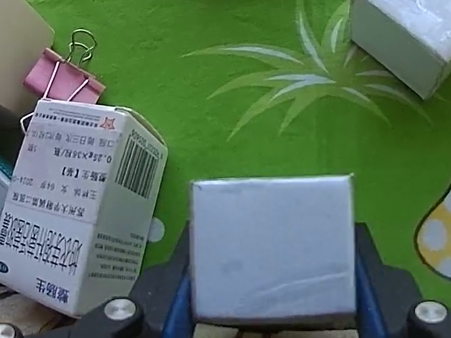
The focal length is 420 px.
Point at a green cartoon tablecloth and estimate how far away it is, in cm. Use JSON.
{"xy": [407, 122], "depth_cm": 15.9}
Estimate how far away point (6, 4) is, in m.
0.144
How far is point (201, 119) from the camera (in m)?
0.167
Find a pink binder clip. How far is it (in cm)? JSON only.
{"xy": [66, 78], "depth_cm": 15.9}
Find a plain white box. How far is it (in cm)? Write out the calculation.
Location: (272, 250)
Edges: (190, 257), (356, 251)
Span in pixels = √((356 − 190)² + (257 − 251)²) = 166 px
True span ≈ 3.9 cm
Depth = focal length × true span / span in pixels = 420 × 3.9 / 166 = 9.9 cm
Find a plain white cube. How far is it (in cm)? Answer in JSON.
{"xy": [421, 27], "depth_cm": 13.6}
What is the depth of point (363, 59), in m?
0.171
